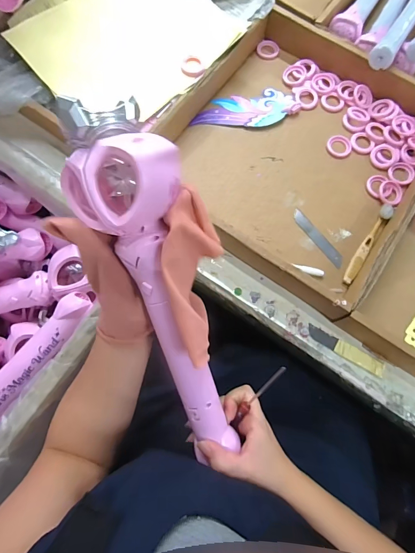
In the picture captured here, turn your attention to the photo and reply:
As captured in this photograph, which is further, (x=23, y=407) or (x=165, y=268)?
(x=23, y=407)

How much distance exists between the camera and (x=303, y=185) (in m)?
0.515

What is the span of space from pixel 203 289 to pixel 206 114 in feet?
0.917

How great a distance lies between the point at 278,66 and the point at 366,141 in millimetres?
197

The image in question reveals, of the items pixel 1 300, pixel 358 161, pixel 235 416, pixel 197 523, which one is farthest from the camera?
pixel 358 161

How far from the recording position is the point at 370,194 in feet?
1.657

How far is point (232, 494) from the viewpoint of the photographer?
0.298 meters

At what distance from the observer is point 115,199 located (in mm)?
265

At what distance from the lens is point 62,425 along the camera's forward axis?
36.6 cm

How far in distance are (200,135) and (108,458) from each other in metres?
0.446

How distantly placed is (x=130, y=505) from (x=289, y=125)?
53.2cm

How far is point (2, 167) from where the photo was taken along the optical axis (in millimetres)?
491

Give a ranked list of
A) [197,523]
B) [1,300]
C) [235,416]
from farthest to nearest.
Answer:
1. [1,300]
2. [235,416]
3. [197,523]

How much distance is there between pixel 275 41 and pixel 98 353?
1.891ft

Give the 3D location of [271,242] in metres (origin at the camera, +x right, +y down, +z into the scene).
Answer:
(0.091, -0.048, 0.482)

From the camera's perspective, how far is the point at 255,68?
0.574 m

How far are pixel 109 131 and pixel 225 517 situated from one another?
31.5 centimetres

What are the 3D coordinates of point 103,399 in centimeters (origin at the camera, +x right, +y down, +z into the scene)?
(-11.0, 13.0, 35.9)

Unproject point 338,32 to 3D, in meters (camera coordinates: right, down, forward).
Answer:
(0.210, -0.391, 0.546)

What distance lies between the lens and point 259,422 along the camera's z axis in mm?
354

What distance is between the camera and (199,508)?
269 millimetres

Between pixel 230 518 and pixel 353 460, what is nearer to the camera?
pixel 230 518

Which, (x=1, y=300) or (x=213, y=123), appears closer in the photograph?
(x=1, y=300)
